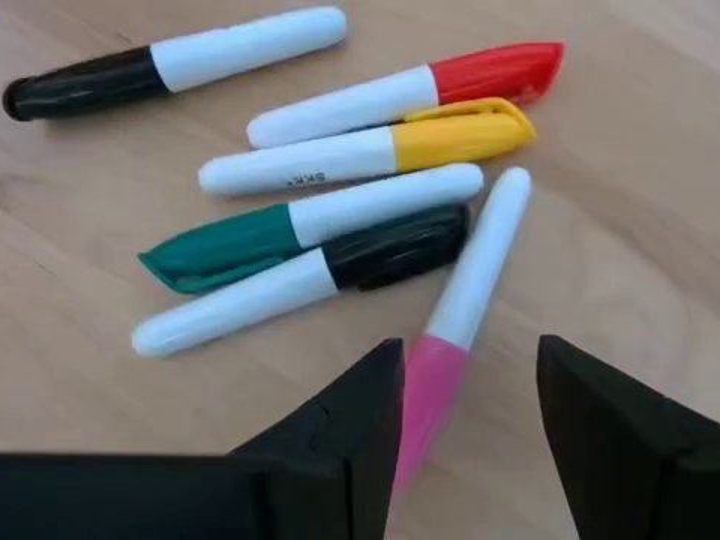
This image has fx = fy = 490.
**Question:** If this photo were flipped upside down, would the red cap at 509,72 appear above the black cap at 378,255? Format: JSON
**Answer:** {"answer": "no"}

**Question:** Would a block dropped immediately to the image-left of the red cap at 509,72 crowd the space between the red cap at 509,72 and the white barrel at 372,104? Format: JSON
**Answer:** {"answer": "yes"}

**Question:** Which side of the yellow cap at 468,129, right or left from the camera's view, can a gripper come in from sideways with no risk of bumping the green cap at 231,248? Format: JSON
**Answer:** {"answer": "right"}

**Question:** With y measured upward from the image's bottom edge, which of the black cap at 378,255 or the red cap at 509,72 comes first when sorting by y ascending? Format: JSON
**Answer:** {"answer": "the black cap"}

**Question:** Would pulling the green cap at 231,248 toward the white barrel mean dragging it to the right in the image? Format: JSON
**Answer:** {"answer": "yes"}

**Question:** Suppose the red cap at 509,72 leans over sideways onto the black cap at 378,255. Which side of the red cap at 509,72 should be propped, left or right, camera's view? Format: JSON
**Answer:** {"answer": "left"}

